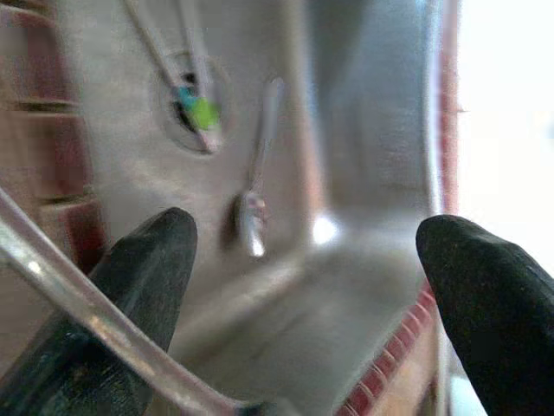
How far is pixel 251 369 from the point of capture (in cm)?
24.9

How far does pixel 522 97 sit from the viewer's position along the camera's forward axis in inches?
13.43

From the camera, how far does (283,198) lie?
0.373 metres

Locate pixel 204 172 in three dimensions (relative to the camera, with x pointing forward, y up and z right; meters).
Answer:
(0.300, 0.028, -0.062)

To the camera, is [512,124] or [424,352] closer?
[424,352]

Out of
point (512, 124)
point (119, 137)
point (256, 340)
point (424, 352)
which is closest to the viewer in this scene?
point (119, 137)

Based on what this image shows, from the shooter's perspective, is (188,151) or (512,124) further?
(512,124)

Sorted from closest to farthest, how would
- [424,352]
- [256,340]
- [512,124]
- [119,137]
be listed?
[119,137], [256,340], [424,352], [512,124]

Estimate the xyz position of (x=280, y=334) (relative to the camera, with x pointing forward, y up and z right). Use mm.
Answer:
(283, -106, 4)

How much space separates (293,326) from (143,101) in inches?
8.45

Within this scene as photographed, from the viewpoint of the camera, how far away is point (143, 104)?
10.05 inches

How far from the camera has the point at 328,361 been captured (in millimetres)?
251

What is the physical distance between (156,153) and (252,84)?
12.4 cm

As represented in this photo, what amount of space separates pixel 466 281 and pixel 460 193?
0.354 meters

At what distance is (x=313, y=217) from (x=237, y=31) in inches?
8.02

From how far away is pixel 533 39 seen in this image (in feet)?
1.070

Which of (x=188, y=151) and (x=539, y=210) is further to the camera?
(x=539, y=210)

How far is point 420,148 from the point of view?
1.062 ft

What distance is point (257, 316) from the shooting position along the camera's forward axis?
0.307m

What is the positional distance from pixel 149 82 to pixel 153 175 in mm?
69

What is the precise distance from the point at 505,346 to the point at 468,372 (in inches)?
0.62

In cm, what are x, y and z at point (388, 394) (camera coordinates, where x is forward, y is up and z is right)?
(25.1, -13.8, 8.1)

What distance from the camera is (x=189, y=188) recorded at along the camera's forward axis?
28.9cm
